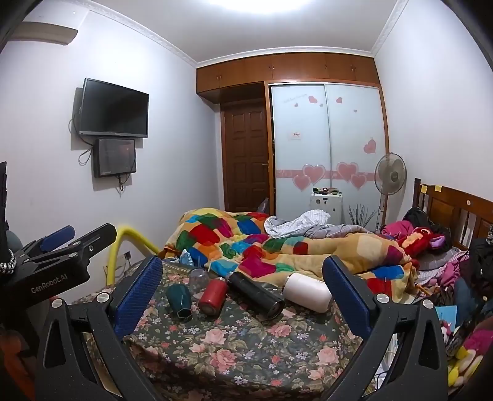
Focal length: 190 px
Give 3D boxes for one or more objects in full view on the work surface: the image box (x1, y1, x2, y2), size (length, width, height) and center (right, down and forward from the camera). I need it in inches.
1. red bottle: [198, 277, 228, 316]; [4.4, 2.2, 2.3]; [-3.4, 11.0, 19.3] in

